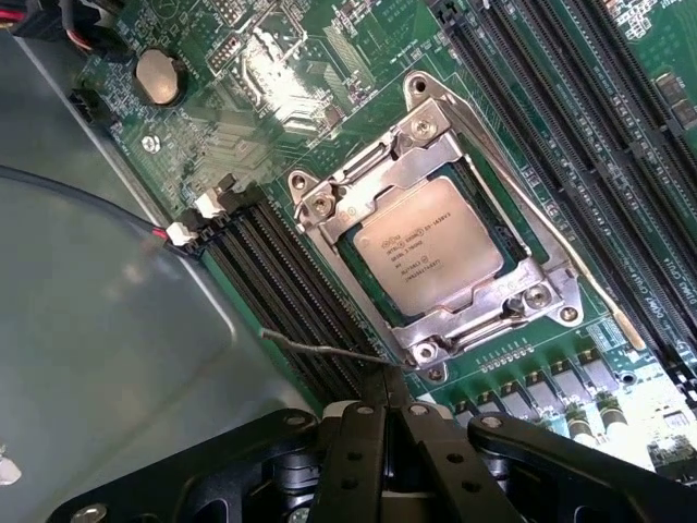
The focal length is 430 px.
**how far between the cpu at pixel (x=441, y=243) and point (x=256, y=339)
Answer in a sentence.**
The straight-line distance between the cpu at pixel (x=441, y=243) and point (x=256, y=339) is 9.9 cm.

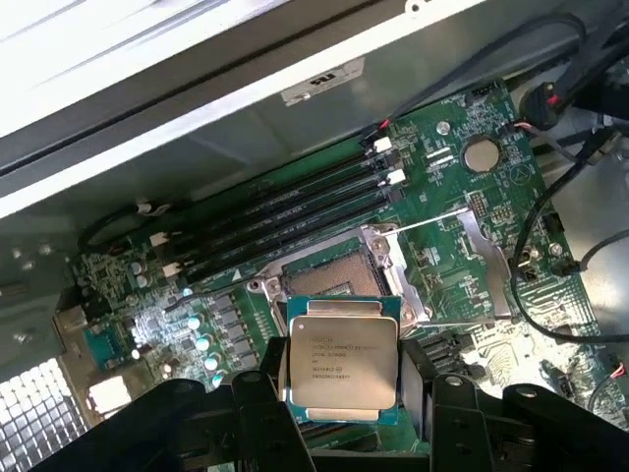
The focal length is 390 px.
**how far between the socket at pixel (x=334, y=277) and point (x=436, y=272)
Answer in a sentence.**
The straight-line distance between the socket at pixel (x=334, y=277) and point (x=436, y=272) is 6.5 cm.

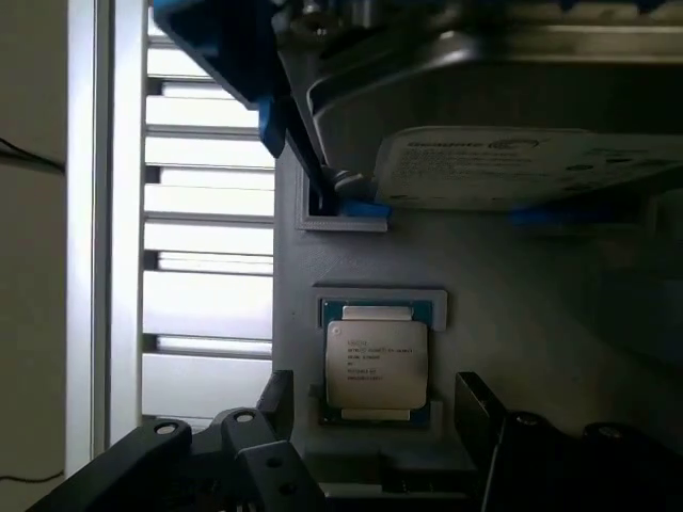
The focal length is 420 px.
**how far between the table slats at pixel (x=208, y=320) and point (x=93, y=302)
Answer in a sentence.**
The straight-line distance between the table slats at pixel (x=208, y=320) and point (x=93, y=302) is 5.3 cm.

